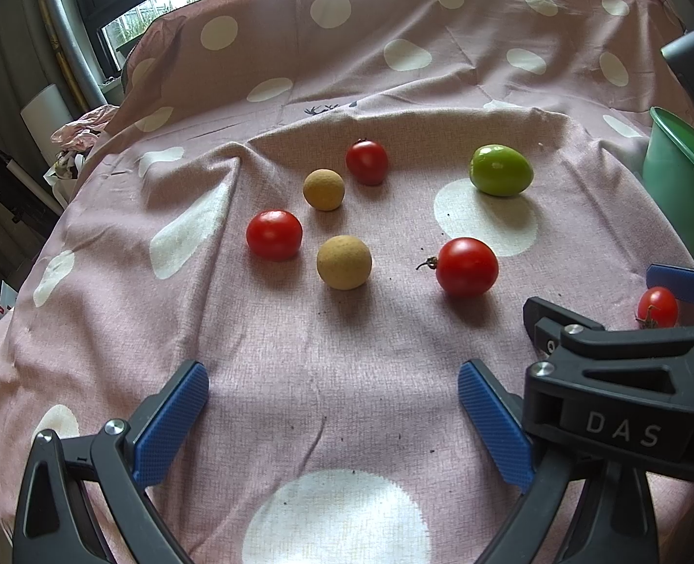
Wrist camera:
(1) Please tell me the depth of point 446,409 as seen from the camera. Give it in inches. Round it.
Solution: Around 4 inches.
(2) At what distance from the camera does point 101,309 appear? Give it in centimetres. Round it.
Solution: Roughly 14 centimetres.
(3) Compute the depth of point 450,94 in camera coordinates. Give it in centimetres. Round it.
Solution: It's roughly 26 centimetres from the lens.
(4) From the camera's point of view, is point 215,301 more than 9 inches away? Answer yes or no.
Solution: No
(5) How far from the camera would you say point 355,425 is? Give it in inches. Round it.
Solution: 4 inches from the camera.
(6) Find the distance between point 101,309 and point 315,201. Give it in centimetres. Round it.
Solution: Just about 15 centimetres.
